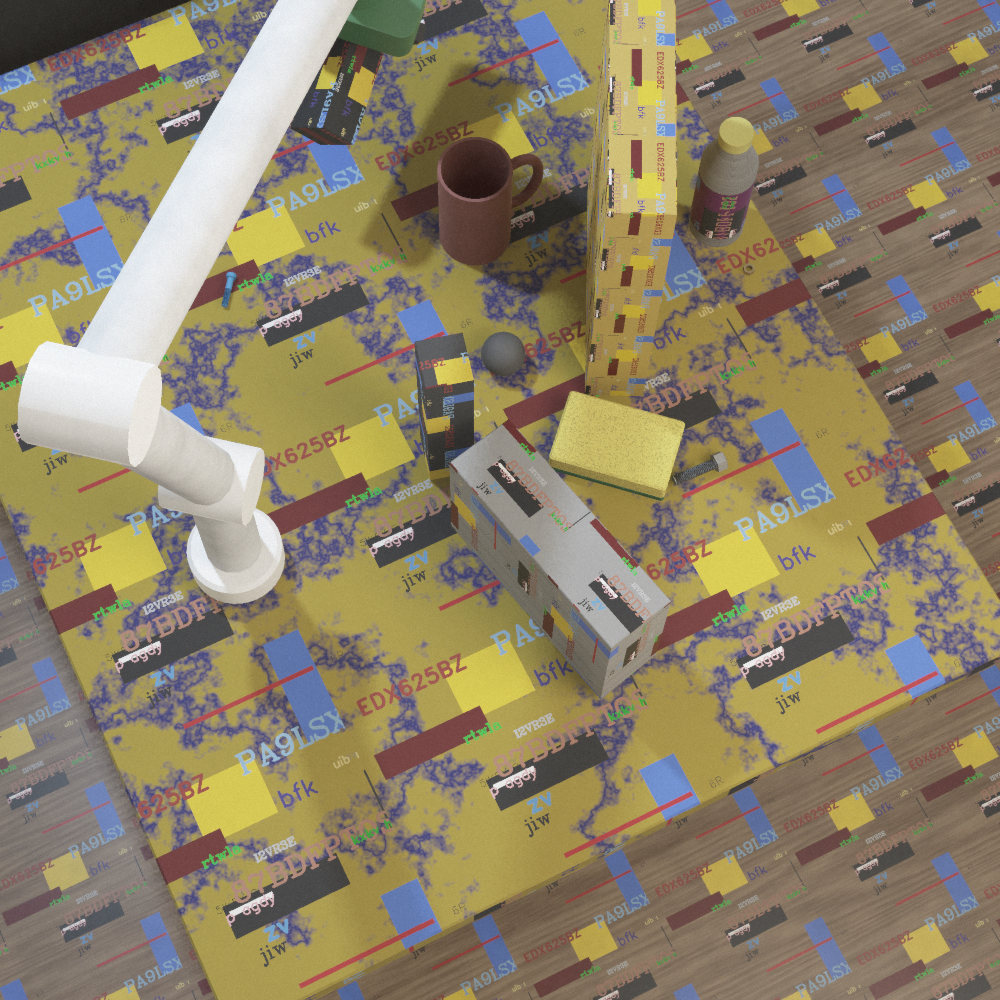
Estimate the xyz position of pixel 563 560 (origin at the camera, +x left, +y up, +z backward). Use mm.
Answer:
(-51, -48, -1571)

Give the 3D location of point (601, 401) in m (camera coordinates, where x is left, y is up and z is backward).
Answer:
(-0.090, 0.088, -1.751)

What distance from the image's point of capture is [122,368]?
1159 millimetres

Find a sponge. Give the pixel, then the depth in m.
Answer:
(616,445), 1.736 m

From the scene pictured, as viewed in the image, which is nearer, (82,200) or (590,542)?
(590,542)

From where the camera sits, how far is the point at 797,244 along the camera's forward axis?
104.09 inches

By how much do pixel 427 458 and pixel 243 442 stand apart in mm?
172

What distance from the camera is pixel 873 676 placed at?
168.7 centimetres

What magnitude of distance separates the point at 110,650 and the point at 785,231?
4.263ft

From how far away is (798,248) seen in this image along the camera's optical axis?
2641 mm

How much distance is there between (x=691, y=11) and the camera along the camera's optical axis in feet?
9.131

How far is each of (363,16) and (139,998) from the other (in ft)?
3.959

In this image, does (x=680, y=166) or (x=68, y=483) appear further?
(x=680, y=166)

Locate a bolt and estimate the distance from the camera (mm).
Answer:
(228, 288), 1812 mm

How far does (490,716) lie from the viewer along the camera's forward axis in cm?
166.9

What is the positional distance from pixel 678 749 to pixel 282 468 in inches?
16.91

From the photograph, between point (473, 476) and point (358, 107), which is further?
point (358, 107)

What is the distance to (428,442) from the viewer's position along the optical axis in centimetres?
167.2

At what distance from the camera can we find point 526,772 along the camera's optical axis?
1652 millimetres
